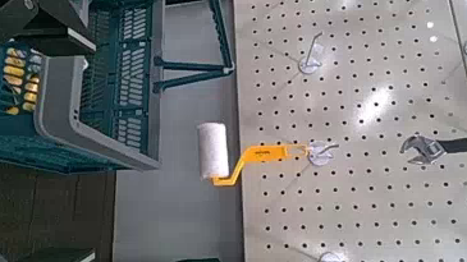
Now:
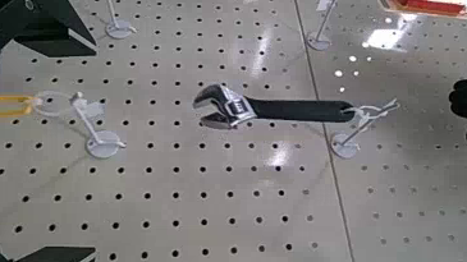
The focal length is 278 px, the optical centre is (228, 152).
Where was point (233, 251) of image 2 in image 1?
[414, 223]
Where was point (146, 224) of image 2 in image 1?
[355, 207]
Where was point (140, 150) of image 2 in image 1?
[342, 158]
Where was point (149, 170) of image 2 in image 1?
[351, 172]
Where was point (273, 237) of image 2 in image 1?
[441, 215]
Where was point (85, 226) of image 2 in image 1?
[319, 208]
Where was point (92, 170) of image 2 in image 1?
[315, 173]
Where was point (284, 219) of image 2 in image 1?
[449, 202]
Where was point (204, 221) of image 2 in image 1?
[392, 204]
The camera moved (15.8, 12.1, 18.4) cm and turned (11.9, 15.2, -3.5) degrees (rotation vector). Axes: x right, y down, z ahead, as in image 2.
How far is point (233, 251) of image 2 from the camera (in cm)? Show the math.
In image 1: (414, 223)
Lens distortion: small
With the camera's turn undone = (414, 223) rotated by (-11.9, -15.2, 3.5) degrees = (325, 284)
Shift in x = 325 - 233 = 92 px
Pixels from centre = 325 - 228 = 97 px
Depth = (focal length * move right - pixels from centre * move ahead) / shift = (278 * 15.8 - 97 * 18.4) / 92 = (4392.4 - 1784.8) / 92 = 2607.6 / 92 = 28.3 cm
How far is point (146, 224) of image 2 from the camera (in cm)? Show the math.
In image 1: (355, 207)
Lens distortion: small
With the camera's turn undone = (355, 207) rotated by (-11.9, -15.2, 3.5) degrees = (274, 269)
Shift in x = 274 - 146 = 128 px
Pixels from centre = 274 - 228 = 46 px
Depth = (focal length * move right - pixels from centre * move ahead) / shift = (278 * 15.8 - 46 * 18.4) / 128 = (4392.4 - 846.4) / 128 = 3546 / 128 = 27.7 cm
